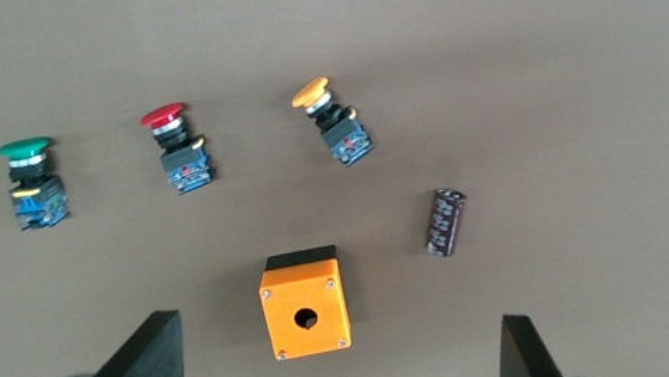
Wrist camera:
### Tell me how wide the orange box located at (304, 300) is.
3.0 in

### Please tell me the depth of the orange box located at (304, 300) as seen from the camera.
19.6 in

